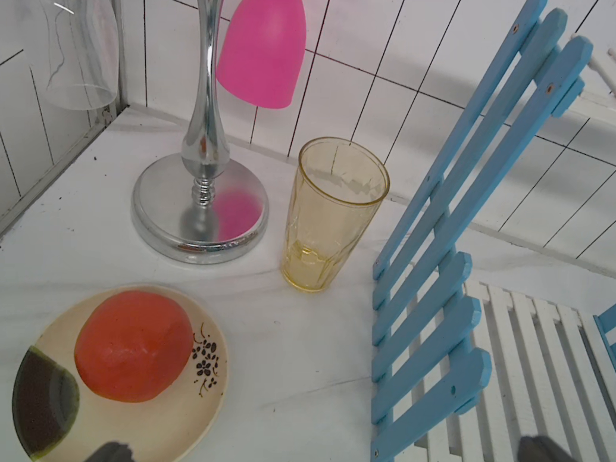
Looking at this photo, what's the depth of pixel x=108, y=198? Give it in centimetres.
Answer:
Looks like 43.7 cm.
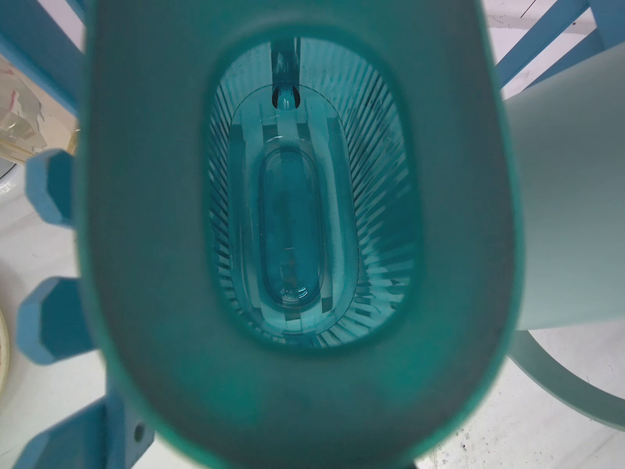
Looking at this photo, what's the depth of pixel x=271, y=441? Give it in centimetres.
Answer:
Looks like 4.2 cm.
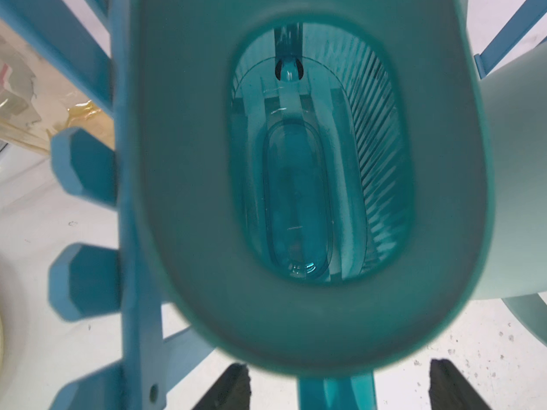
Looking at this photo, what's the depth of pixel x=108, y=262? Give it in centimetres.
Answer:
Looks like 10.3 cm.
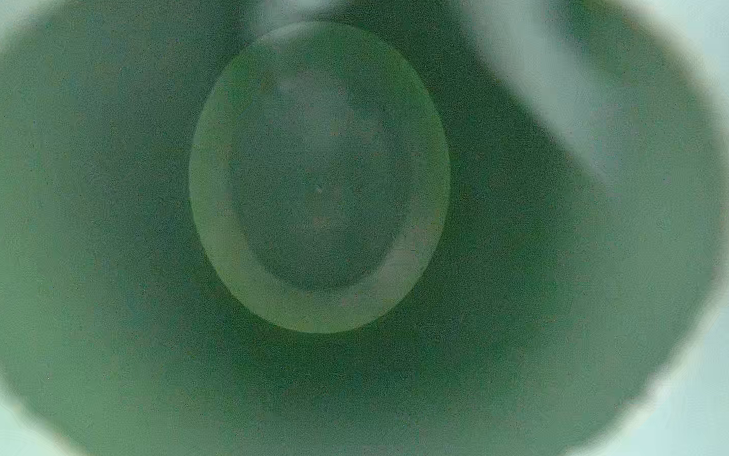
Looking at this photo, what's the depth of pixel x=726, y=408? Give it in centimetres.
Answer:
Looks like 3.9 cm.
